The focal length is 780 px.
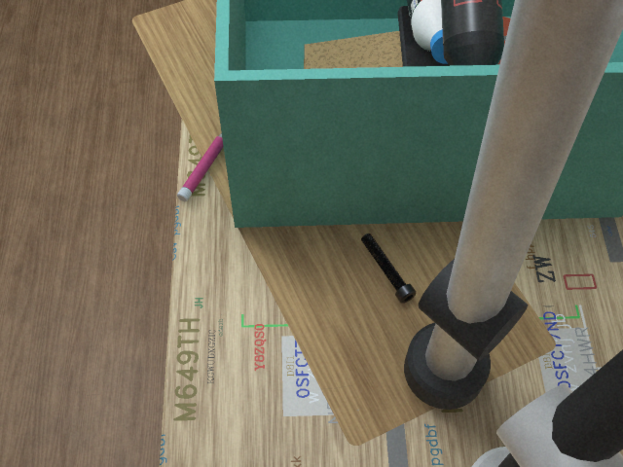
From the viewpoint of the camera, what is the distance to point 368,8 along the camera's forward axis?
0.930 meters

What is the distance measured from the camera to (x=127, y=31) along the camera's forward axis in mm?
2196

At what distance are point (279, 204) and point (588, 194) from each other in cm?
30.4

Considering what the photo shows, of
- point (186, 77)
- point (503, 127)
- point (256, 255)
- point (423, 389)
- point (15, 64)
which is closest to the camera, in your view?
point (503, 127)

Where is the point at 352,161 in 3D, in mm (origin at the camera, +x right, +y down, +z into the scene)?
(37, -66, 703)

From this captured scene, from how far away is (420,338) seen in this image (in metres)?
0.697

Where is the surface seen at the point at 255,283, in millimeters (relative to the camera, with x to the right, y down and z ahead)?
(-55, 49, 762)

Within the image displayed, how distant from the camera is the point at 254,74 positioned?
1.999 ft

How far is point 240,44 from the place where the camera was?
2.670 feet

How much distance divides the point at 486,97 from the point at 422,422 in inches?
11.36

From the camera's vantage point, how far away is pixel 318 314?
0.746 metres

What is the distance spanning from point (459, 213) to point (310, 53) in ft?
0.777

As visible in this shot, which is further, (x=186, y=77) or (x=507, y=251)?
(x=186, y=77)

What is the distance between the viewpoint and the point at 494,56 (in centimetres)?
67.7

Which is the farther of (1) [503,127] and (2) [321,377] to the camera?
(2) [321,377]

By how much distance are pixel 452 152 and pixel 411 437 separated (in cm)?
25.6

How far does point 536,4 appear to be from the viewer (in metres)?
0.286
